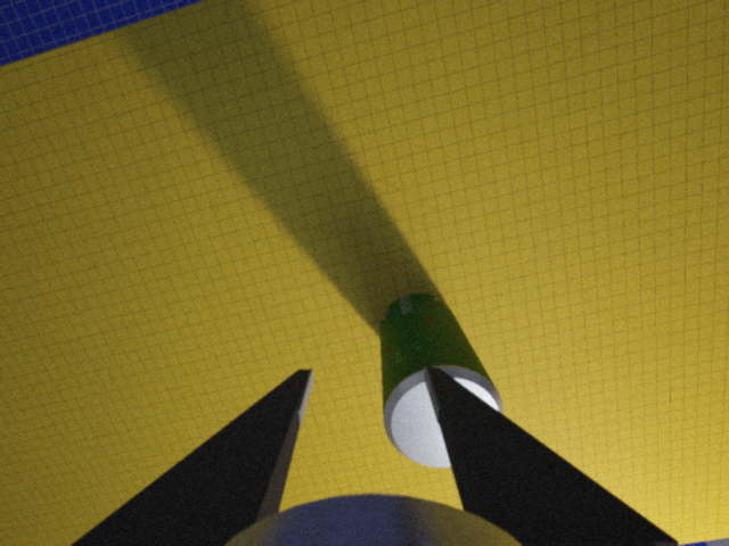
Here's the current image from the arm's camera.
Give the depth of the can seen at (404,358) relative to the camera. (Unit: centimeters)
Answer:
About 19.6 centimeters.
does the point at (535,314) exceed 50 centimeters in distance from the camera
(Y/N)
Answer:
N.
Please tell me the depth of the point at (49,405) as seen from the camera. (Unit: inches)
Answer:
I'd say 13.1 inches.
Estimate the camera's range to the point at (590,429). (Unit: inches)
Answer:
I'd estimate 12.7 inches.
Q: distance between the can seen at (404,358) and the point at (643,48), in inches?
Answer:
It's about 10.7 inches.
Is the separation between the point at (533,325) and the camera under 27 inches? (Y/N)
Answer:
Y.
